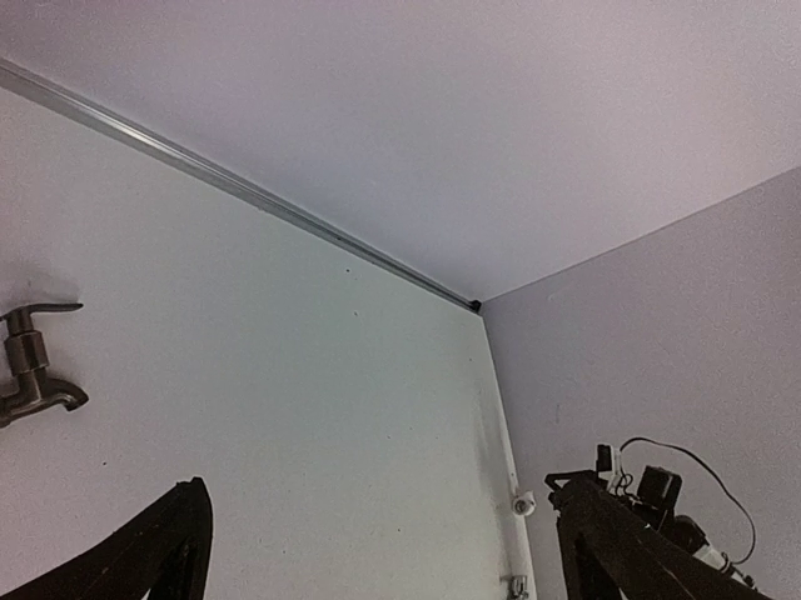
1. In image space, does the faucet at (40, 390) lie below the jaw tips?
no
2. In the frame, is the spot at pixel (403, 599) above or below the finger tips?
below
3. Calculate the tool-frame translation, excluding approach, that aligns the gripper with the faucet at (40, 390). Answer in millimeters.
231 millimeters to the left, then 62 millimeters down
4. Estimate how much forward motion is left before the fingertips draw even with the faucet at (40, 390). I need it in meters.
0.099 meters
